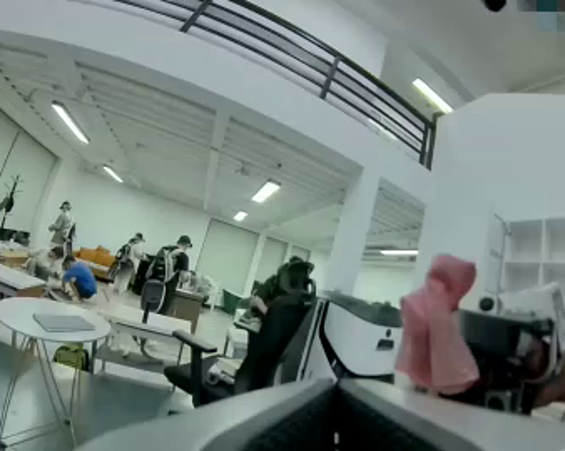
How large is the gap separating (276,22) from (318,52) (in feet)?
1.93

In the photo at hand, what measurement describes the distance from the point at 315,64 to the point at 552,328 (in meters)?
3.18

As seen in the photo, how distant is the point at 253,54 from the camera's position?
2.45 meters

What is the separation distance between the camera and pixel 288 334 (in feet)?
4.06

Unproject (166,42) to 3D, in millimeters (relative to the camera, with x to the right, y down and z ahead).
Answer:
(-1068, -1607, 1970)

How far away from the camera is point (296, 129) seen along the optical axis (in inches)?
89.90

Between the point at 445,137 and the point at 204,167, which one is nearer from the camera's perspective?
the point at 445,137

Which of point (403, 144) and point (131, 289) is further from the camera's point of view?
point (131, 289)

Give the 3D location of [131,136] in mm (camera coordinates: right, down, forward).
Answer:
(-2539, -1503, 3981)

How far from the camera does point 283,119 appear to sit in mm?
2246

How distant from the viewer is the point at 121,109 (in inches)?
126.83

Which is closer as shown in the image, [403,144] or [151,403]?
[151,403]

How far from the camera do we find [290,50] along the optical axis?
2578 millimetres

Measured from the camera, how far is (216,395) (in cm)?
109.7

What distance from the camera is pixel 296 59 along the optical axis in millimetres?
2533

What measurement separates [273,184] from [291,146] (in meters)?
0.71

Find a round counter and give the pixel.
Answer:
[15,316]

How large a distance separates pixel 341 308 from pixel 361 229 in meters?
1.25
